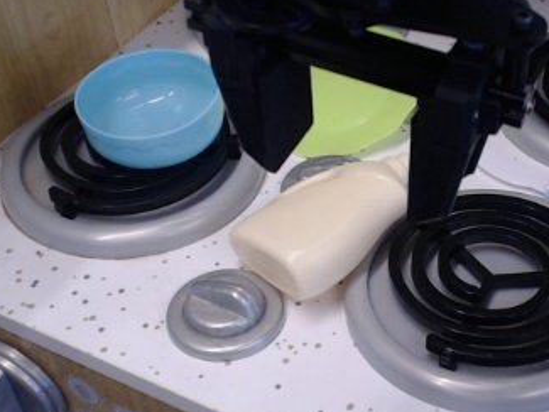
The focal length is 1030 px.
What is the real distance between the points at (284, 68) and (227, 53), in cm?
2.7
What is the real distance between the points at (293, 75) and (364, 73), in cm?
4.1
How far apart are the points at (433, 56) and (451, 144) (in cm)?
2.4
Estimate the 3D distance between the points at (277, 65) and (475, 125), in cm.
6.9
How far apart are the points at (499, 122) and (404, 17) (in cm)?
3.7
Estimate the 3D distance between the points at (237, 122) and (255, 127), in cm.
0.6
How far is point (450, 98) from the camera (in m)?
0.257
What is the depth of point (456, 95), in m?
0.257
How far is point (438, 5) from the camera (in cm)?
25.6
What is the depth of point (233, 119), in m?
0.298
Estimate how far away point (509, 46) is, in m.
0.247
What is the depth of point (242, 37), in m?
0.273
